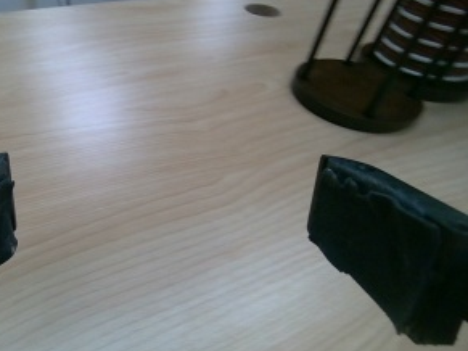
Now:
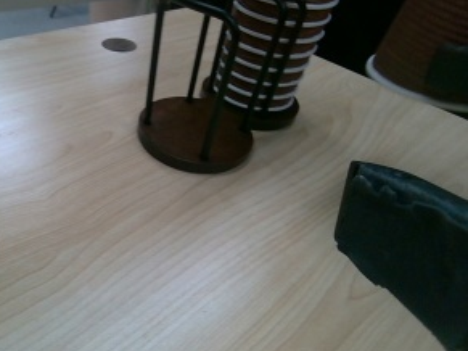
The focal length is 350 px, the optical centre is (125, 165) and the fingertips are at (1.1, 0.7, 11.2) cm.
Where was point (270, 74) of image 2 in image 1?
[461, 38]
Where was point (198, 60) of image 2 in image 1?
[365, 27]
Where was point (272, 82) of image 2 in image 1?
[459, 47]
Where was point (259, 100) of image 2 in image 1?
[437, 67]
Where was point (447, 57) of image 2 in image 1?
out of view
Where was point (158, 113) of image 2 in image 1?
[315, 71]
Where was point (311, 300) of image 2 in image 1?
out of view
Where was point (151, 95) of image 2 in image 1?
[314, 52]
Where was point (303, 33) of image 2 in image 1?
out of view
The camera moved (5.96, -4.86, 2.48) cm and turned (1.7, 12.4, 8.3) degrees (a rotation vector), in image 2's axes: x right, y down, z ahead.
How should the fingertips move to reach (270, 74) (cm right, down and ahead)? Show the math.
Match in image 1: (461, 38)
Lens distortion: small
Without the rotation = (461, 38) rotated by (-1.7, -12.4, -8.3) degrees = (320, 33)
Shift in x = 320 - 270 = 50 px
Pixels from centre = 320 - 125 = 195 px
Depth = (focal length * move right - pixels from centre * move ahead) / shift = (350 * 5.96 - 195 * 2.48) / 50 = (2086 - 483.6) / 50 = 1602.4 / 50 = 32.0 cm
Right of the camera: about 13.4 cm
Down from the camera: about -8.3 cm
From the fingertips = (right, down, depth) - fingertips = (13.4, -8.3, 32.0) - (1.1, 0.7, 11.2) = (12.3, -9.0, 20.8) cm
If I closed now, would that point be between the fingertips? no
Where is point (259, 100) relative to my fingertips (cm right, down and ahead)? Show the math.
Match in image 1: (437, 67)
Lens distortion: small
Without the rotation = (437, 67) rotated by (-1.7, -12.4, -8.3) degrees = (307, 58)
Shift in x = 307 - 259 = 48 px
Pixels from centre = 307 - 125 = 182 px
Depth = (focal length * move right - pixels from centre * move ahead) / shift = (350 * 5.96 - 182 * 2.48) / 48 = (2086 - 451.36) / 48 = 1634.64 / 48 = 34.1 cm
Right of the camera = (x - centre x) * depth / focal length = (259 - 125) * 34.1 / 350 = 13.1 cm
Down from the camera = (y - centre y) * depth / focal length = (100 - 165) * 34.1 / 350 = -6.3 cm
From the fingertips = (right, down, depth) - fingertips = (13.1, -6.3, 34.1) - (1.1, 0.7, 11.2) = (12.0, -7.0, 22.9) cm
If I closed now, would that point be between the fingertips? no
